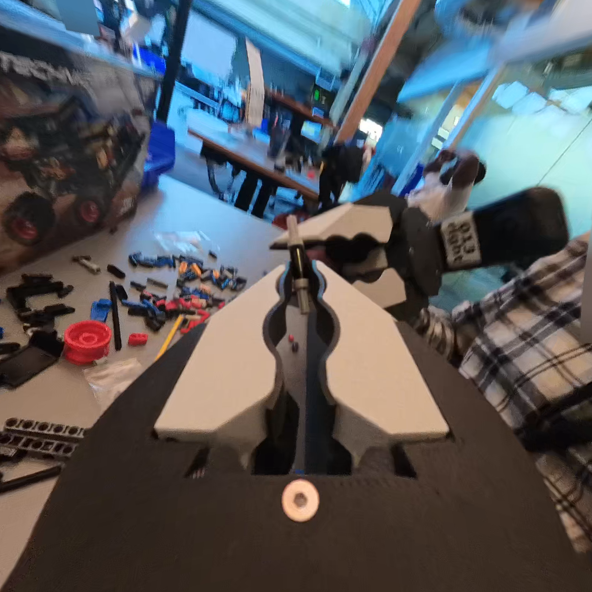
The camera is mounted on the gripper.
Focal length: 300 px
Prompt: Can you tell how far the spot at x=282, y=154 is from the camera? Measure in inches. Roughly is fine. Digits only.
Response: 83

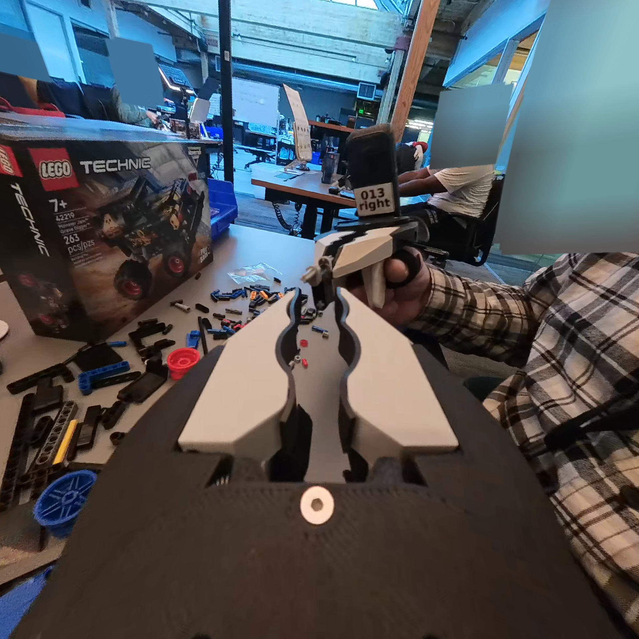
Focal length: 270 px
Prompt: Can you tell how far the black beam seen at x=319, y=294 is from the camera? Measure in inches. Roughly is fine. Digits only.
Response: 7

